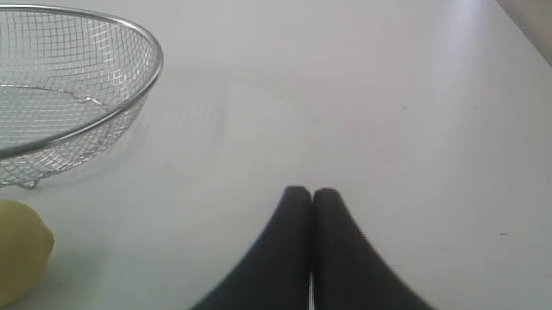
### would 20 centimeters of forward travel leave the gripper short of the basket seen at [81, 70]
Yes

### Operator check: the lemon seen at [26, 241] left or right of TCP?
Left

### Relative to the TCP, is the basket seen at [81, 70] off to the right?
No

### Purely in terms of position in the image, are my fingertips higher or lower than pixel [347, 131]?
Lower

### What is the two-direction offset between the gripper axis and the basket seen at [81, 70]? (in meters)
0.212 meters left, 0.064 meters down

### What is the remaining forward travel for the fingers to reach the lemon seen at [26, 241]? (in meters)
0.120 meters

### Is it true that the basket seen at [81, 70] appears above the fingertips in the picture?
Yes

